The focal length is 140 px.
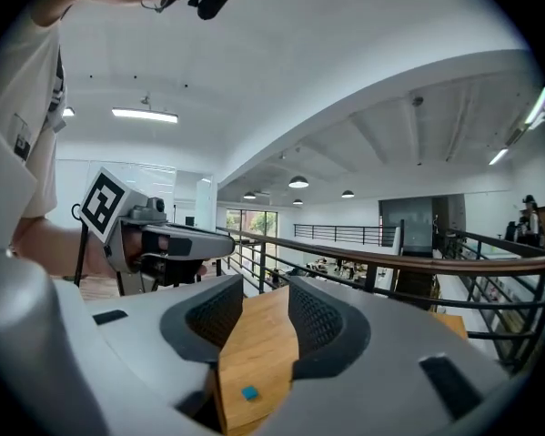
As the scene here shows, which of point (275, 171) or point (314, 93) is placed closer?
point (314, 93)

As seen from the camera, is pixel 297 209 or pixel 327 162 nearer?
pixel 327 162

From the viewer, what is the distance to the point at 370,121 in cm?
262.3

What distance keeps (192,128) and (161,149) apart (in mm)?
951

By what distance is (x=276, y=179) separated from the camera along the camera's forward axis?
726.3 cm

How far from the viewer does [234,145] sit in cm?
275.1

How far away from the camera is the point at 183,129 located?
106.38 inches

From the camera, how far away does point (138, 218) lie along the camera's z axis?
0.115 metres

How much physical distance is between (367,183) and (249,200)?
5761 millimetres

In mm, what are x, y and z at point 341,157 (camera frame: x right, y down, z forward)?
(2596, -2238, 4566)

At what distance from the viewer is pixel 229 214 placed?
729.7 centimetres

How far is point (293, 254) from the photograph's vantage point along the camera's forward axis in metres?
8.728

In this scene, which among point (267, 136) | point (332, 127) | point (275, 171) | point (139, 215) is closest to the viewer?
point (139, 215)

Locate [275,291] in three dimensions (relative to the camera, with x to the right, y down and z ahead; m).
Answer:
(0.020, 0.470, 0.823)

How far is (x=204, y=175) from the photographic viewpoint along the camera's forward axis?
336.5 centimetres

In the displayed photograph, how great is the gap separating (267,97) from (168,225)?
2.459 meters

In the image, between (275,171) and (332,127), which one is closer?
(332,127)

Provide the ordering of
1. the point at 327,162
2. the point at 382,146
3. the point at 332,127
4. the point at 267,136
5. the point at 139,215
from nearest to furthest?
the point at 139,215 < the point at 267,136 < the point at 332,127 < the point at 382,146 < the point at 327,162

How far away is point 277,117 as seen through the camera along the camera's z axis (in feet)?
4.944

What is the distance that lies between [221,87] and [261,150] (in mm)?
1674

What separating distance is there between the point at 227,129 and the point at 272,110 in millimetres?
2116

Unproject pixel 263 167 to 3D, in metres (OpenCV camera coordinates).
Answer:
(-0.381, -2.187, 5.644)

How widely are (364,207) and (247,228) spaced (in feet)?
20.182
